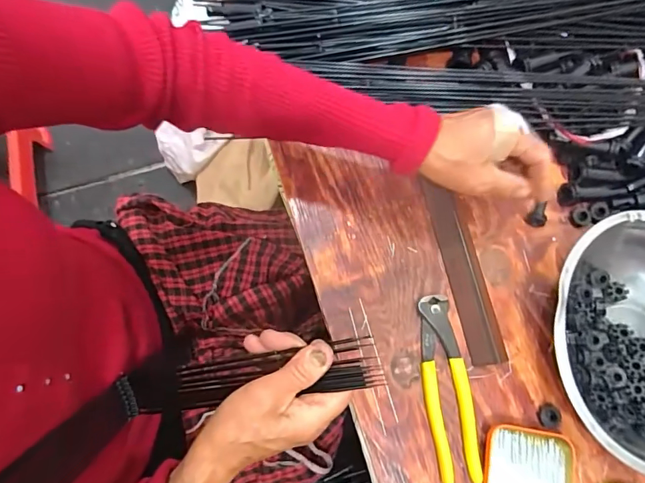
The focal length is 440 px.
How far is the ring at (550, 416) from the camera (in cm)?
39.8
